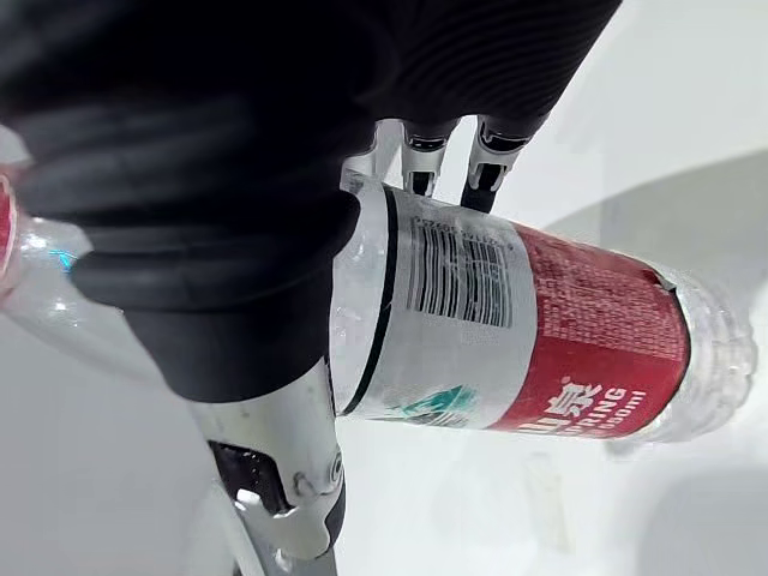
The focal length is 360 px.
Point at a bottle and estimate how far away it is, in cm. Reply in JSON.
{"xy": [475, 321], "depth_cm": 9.5}
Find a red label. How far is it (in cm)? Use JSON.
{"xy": [609, 359], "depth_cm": 11.0}
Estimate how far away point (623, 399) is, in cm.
11.6
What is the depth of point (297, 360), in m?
0.074
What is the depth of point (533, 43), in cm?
7.0
